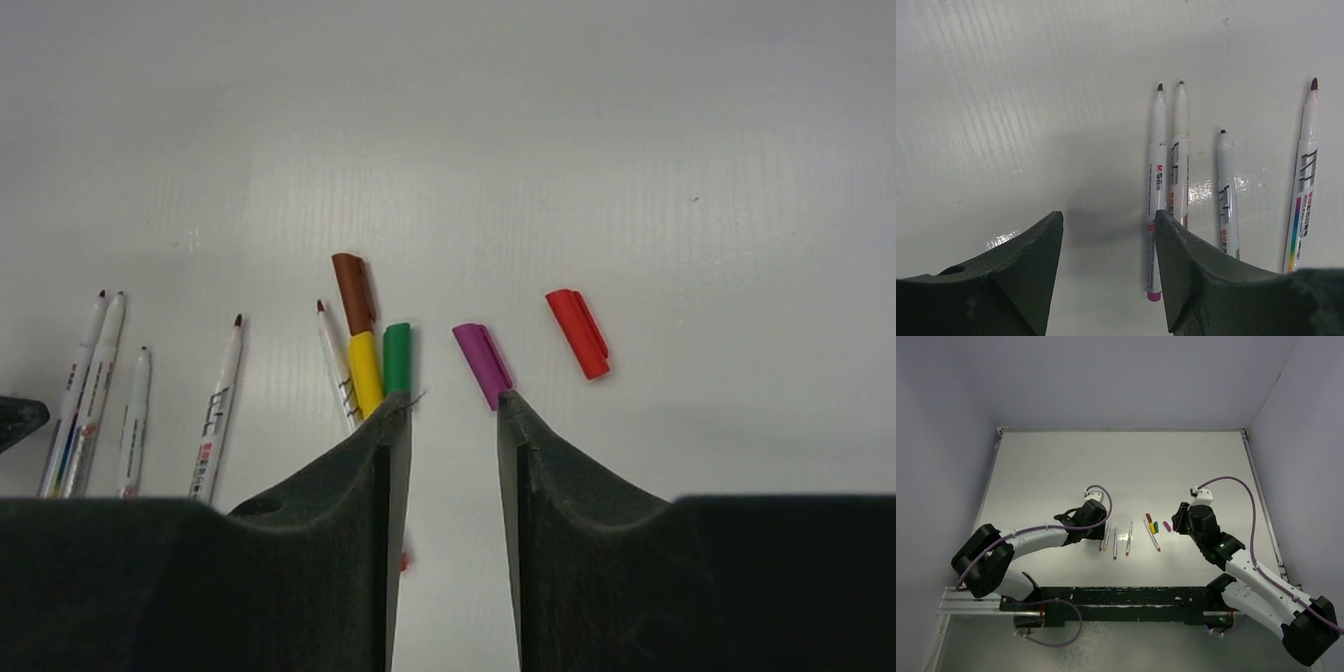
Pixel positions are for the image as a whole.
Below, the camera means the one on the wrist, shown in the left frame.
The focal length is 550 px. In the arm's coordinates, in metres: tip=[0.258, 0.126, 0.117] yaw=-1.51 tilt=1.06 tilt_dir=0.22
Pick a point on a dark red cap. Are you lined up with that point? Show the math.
Dark red cap: at (352, 287)
Going straight down, the gripper lands at: (517, 410)
Error right in the picture ~ -0.077 m
Error up in the picture ~ 0.060 m
Picture right, in the arm's axes = (cos(yaw), sin(yaw)) = (cos(-1.51), sin(-1.51)) = (0.061, -0.998)
Picture up, in the arm's axes = (-sin(yaw), cos(yaw)) = (0.998, 0.061)
Move = error right * picture right + error up * picture up = -0.077 * (0.061, -0.998) + 0.060 * (0.998, 0.061) = (0.055, 0.081) m
Target = tip + move = (0.258, 0.126) + (0.055, 0.081) = (0.313, 0.207) m
Distance to move = sqrt(0.055**2 + 0.081**2) = 0.098 m
Lined up (within 0.02 m)? 0.098 >= 0.02, so no
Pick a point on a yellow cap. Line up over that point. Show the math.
Yellow cap: at (365, 371)
Going straight down, the gripper lands at: (517, 410)
Error right in the picture ~ -0.069 m
Error up in the picture ~ 0.019 m
Picture right, in the arm's axes = (cos(yaw), sin(yaw)) = (cos(-1.51), sin(-1.51)) = (0.061, -0.998)
Picture up, in the arm's axes = (-sin(yaw), cos(yaw)) = (0.998, 0.061)
Move = error right * picture right + error up * picture up = -0.069 * (0.061, -0.998) + 0.019 * (0.998, 0.061) = (0.015, 0.070) m
Target = tip + move = (0.258, 0.126) + (0.015, 0.070) = (0.273, 0.196) m
Distance to move = sqrt(0.015**2 + 0.070**2) = 0.072 m
Lined up before the move (within 0.02 m)? 0.072 >= 0.02, so no
